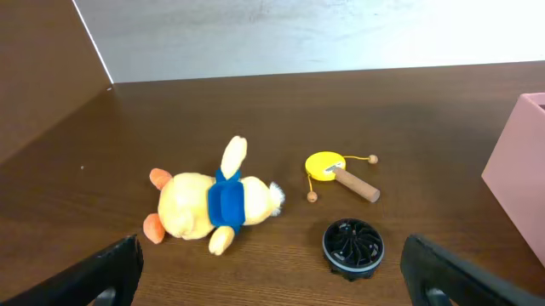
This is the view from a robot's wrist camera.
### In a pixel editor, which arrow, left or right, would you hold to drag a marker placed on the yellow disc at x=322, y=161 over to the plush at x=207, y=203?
left

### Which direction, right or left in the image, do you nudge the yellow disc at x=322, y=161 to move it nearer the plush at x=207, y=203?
left

